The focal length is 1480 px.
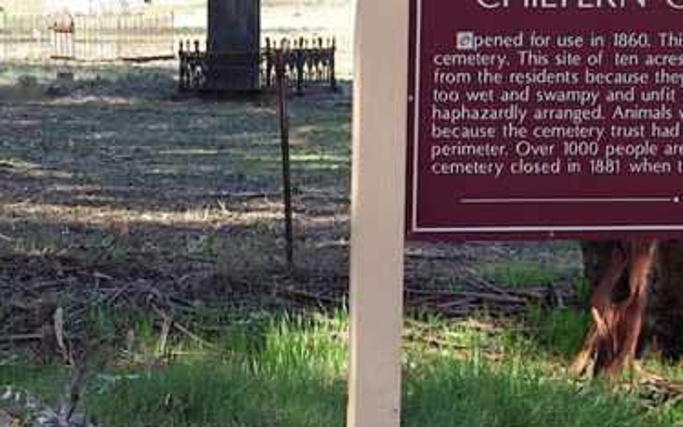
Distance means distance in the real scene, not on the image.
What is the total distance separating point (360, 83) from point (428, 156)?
0.27 m

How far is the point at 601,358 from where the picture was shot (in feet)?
22.0

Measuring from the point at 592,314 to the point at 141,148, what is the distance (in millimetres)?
10504

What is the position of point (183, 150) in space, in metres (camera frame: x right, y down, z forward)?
(-1.79, -0.72, 16.75)

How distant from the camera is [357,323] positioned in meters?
3.63

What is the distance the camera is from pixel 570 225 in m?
3.83

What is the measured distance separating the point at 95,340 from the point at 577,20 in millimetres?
3870

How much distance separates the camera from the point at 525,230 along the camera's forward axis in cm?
377

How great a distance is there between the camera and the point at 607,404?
5966 mm

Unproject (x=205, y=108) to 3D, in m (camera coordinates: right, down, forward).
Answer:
(-2.03, -1.57, 22.09)

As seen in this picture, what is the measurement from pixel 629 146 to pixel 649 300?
328cm

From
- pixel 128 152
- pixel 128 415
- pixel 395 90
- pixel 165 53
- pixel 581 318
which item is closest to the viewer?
pixel 395 90

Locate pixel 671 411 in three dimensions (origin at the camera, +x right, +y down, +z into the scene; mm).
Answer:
(1323, 797, 6140)

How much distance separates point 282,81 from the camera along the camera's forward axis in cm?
947

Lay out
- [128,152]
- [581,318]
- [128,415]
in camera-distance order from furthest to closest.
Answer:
[128,152], [581,318], [128,415]

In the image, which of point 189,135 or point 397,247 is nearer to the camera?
point 397,247

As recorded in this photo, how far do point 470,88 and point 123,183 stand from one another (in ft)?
33.4

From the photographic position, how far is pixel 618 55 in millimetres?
3816

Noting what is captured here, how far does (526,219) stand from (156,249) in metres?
6.11

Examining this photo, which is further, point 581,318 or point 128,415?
point 581,318

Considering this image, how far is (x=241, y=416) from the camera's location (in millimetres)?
5863

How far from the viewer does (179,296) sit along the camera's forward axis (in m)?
7.85
